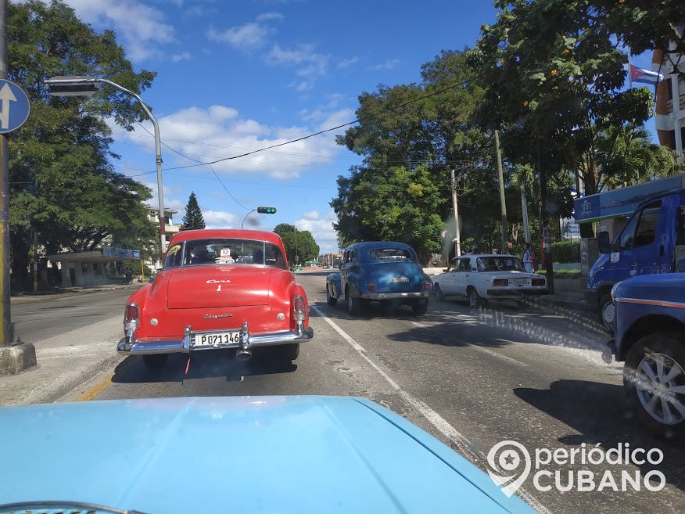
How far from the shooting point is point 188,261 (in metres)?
6.76

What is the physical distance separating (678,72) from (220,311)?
9332 millimetres

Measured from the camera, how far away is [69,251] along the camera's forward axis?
150 feet

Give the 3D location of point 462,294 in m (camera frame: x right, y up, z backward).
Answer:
(3.60, -1.13, -14.43)

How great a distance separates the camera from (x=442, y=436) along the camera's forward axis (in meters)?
3.76

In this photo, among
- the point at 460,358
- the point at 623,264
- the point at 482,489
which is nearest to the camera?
the point at 482,489

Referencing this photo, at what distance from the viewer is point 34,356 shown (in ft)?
20.4

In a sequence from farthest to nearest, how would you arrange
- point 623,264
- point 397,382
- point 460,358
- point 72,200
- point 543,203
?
point 72,200 → point 543,203 → point 623,264 → point 460,358 → point 397,382

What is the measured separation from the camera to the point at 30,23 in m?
28.4

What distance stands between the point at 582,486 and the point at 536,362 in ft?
11.9

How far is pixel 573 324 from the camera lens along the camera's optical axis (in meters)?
10.2

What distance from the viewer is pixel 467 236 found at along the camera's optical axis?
3844 cm

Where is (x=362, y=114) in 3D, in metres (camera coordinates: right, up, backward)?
(1.52, 10.86, -36.72)

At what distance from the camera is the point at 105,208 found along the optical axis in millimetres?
29516

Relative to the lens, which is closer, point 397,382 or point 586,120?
point 397,382

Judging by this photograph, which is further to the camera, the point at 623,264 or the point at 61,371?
the point at 623,264

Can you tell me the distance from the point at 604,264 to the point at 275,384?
21.2 feet

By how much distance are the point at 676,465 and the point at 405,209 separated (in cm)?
2932

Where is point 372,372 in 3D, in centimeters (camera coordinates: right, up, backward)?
(38, -145, -607)

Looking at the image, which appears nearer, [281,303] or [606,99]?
[281,303]

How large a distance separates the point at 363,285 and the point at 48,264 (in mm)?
46740

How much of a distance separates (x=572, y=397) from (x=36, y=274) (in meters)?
37.9

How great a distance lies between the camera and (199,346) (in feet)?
17.0
